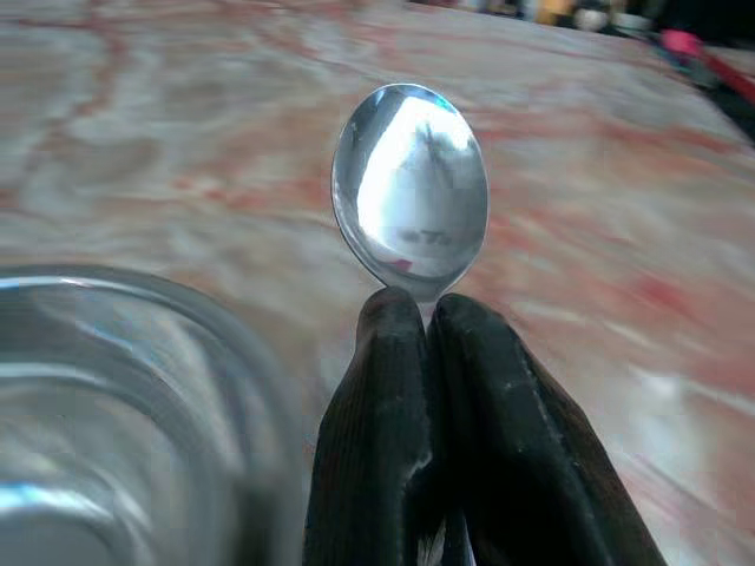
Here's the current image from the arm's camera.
How wide is the spoon from the gripper's point of view? Roughly is fine. Answer in a sentence. -> A gripper closing on the spoon needs an opening of about 48 mm.
